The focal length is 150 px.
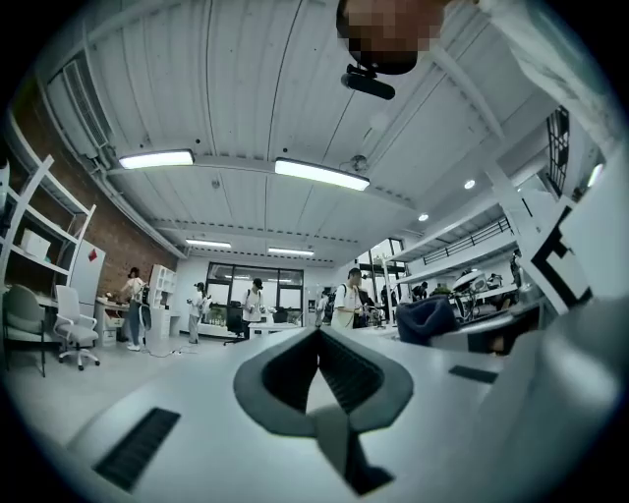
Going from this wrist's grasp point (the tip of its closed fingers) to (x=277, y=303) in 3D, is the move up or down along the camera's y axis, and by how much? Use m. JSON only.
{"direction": "down", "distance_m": 1.585}

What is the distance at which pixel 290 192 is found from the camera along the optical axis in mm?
2434

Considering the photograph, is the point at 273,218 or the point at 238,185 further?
the point at 273,218

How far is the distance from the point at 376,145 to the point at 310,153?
88.4cm

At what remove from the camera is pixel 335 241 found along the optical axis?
4179 mm

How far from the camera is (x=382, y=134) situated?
1.433 meters

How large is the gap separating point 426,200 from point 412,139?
1281mm

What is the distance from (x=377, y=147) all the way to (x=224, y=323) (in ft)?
19.272

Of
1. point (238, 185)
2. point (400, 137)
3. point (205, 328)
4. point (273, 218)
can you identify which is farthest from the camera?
point (205, 328)

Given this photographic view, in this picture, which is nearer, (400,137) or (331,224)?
(400,137)

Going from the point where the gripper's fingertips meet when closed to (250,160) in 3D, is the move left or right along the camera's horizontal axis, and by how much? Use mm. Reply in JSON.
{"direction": "left", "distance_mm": 897}

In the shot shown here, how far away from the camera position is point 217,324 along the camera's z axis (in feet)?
13.399

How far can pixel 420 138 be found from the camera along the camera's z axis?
138.1 cm

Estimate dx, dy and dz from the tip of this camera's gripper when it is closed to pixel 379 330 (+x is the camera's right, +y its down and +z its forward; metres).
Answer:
(0.819, 0.946, 1.589)

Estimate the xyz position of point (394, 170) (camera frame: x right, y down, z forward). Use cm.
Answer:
(120.1, -126.0, 193.2)

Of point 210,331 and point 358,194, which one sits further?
point 210,331

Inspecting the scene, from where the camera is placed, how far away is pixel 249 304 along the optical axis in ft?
9.395

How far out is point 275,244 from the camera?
435.1cm

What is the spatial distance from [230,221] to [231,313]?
261.5cm

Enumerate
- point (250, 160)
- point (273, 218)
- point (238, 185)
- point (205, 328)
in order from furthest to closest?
point (205, 328) → point (273, 218) → point (238, 185) → point (250, 160)

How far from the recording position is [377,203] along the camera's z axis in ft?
8.809

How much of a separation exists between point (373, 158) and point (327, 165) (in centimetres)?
65.7

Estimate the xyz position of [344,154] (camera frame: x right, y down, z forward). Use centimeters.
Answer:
(38.8, -132.3, 176.1)

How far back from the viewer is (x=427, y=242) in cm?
180.8

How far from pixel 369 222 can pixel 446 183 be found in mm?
1797

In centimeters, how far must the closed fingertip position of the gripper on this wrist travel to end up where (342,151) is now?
216.0

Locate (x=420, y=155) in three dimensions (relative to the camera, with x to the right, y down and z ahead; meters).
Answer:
(1.483, -1.386, 1.624)
